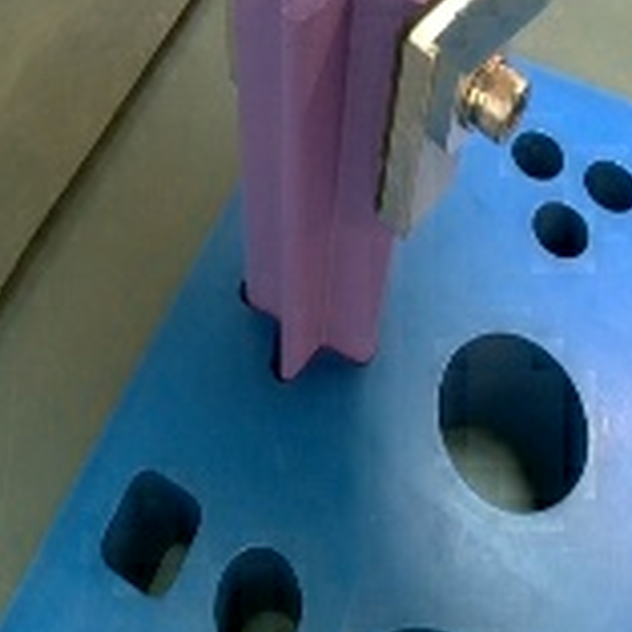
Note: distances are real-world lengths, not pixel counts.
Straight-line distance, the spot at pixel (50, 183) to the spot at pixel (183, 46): 10 cm.
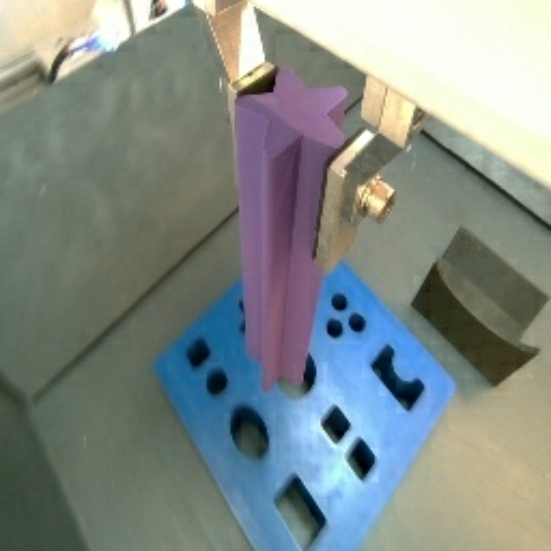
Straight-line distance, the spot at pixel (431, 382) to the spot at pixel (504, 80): 34 cm.
